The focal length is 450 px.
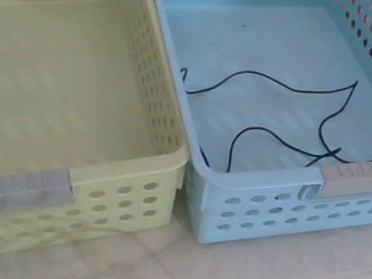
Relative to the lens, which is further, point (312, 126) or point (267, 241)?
point (312, 126)

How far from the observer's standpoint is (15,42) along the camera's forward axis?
1.316ft

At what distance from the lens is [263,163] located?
1.092ft

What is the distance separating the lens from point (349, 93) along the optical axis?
38.6 cm

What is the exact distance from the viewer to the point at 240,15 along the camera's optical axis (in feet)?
1.51

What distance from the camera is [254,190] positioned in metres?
0.24

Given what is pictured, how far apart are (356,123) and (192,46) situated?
0.16m

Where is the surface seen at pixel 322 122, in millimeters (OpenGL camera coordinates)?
(113, 14, -365)

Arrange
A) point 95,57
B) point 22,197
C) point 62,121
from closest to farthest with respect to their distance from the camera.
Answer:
point 22,197
point 62,121
point 95,57

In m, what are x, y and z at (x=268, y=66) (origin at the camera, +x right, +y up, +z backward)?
(0.077, 0.067, -0.410)

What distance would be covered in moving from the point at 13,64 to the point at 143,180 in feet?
0.68

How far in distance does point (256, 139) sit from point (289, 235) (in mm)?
84

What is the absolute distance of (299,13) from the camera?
471 mm

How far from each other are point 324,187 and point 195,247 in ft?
0.33

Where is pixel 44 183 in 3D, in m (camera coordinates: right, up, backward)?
(-0.065, -0.021, -0.211)

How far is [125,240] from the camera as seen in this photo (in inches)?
11.25

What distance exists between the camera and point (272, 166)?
0.33 m

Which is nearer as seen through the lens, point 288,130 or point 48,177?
point 48,177

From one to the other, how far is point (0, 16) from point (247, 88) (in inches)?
9.27

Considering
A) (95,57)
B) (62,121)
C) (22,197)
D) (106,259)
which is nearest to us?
(22,197)

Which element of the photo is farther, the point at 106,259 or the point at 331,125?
the point at 331,125

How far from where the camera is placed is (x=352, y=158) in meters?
0.34

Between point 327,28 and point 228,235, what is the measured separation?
0.901 feet
